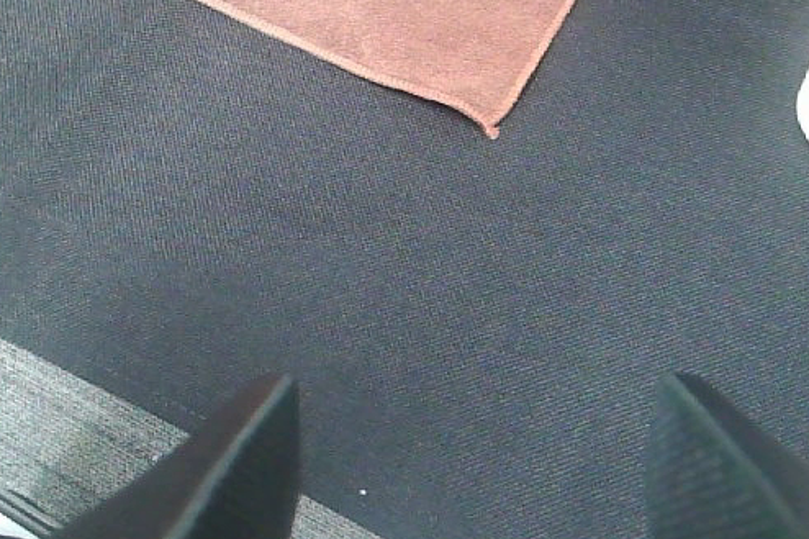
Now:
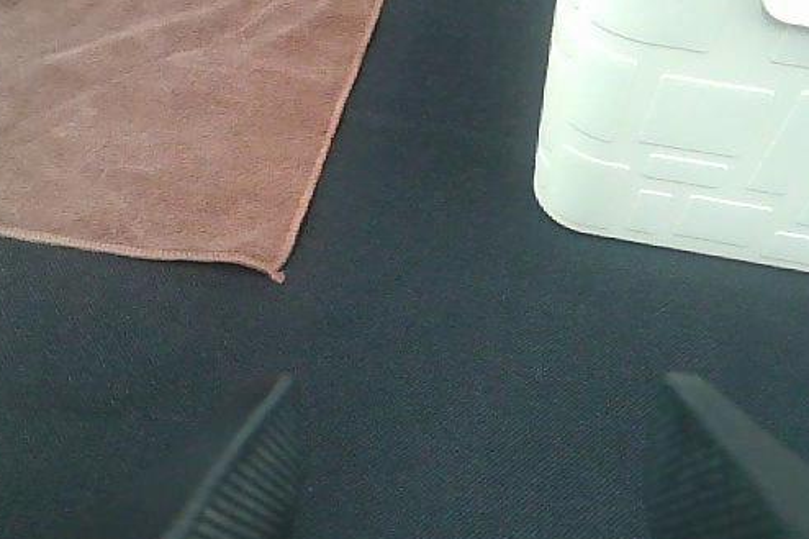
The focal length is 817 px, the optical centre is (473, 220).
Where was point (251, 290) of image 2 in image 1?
[462, 140]
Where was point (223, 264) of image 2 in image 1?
[441, 105]
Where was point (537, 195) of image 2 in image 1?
[798, 111]
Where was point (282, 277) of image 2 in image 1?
[496, 134]
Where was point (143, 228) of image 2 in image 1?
[371, 46]
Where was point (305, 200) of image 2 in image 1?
[537, 55]
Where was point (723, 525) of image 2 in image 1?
on the gripper
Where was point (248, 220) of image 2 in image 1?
[475, 62]
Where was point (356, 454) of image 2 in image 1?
[530, 339]
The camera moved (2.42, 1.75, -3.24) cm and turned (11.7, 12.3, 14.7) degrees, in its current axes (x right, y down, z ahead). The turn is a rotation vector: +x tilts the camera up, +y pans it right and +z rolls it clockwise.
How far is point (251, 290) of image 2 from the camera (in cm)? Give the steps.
Same point in image 1: (462, 140)
Lens distortion: small
Without the rotation = (462, 140) rotated by (-11.7, -12.3, -14.7) degrees = (286, 335)
Disparity in y = 335 − 290 = 45 px
Pixels from centre = 335 − 220 = 115 px
Depth = (focal length × move down − pixels from centre × move ahead) / disparity = (817 × 1.75 − 115 × (-3.24)) / 45 = (1429.75 − (-372.6)) / 45 = 1802.35 / 45 = 40.1 cm
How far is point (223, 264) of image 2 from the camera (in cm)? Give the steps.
Same point in image 1: (441, 105)
Lens distortion: small
Without the rotation = (441, 105) rotated by (-11.7, -12.3, -14.7) degrees = (256, 306)
Disparity in y = 306 − 264 = 42 px
Pixels from centre = 306 − 220 = 86 px
Depth = (focal length × move down − pixels from centre × move ahead) / disparity = (817 × 1.75 − 86 × (-3.24)) / 42 = (1429.75 − (-278.64)) / 42 = 1708.39 / 42 = 40.7 cm
